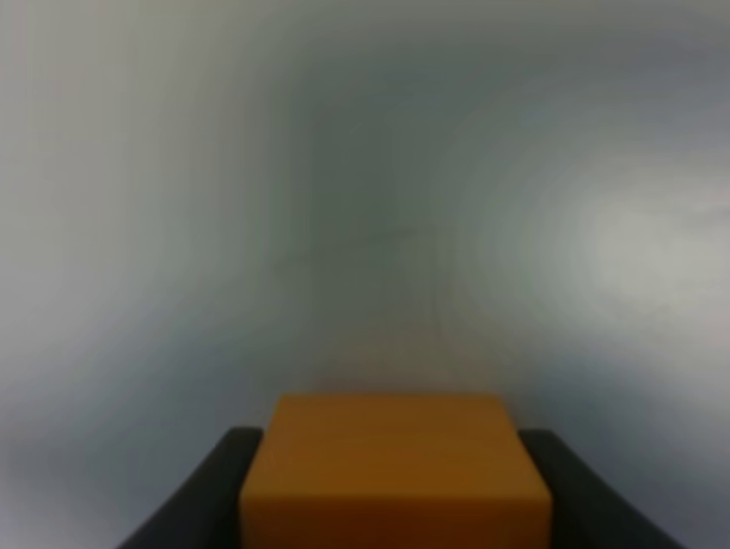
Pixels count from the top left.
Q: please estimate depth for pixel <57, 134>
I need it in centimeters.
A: 13.7 cm
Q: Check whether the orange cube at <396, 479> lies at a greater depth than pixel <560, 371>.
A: No
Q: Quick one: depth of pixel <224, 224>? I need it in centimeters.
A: 13.6 cm
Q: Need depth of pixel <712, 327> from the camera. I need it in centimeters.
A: 12.8 cm
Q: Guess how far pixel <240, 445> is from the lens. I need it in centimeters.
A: 11.1 cm
